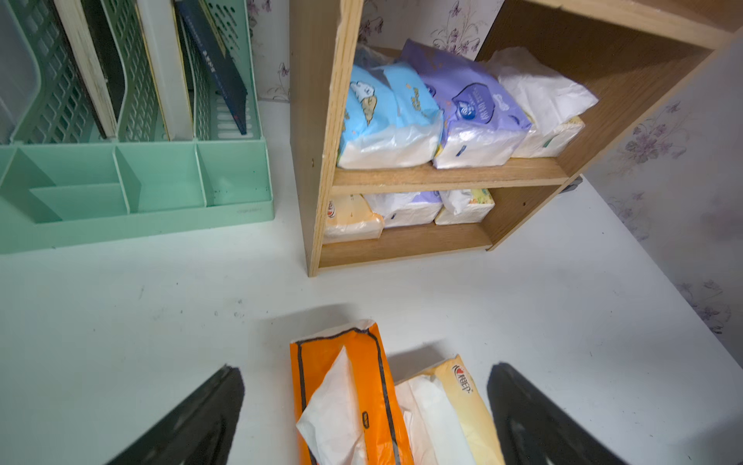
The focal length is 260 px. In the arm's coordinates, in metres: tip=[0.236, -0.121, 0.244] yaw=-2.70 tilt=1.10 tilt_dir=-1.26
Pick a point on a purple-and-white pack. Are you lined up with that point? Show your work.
Purple-and-white pack: pixel (406, 207)
Where the gripper would land if lowered straight down: (323, 405)
Gap right in the picture ≈ 0.097 m
Gap up in the picture ≈ 0.224 m
Picture right, in the arm's axes = (cos(yaw), sin(yaw)) = (cos(-2.70), sin(-2.70)) = (-0.904, -0.427)
Picture up, in the arm's axes = (-sin(yaw), cos(yaw)) = (0.427, -0.904)
Move = gap right · picture right + gap up · picture up = 0.097 · (-0.904, -0.427) + 0.224 · (0.427, -0.904) = (0.008, -0.244) m
Goal = tip + move = (0.236, -0.121) + (0.008, -0.244) = (0.244, -0.365) m
Length of the move = √(0.008² + (-0.244)²) = 0.244 m
Lined up (within 0.02 m)? 0.244 ≥ 0.02, so no
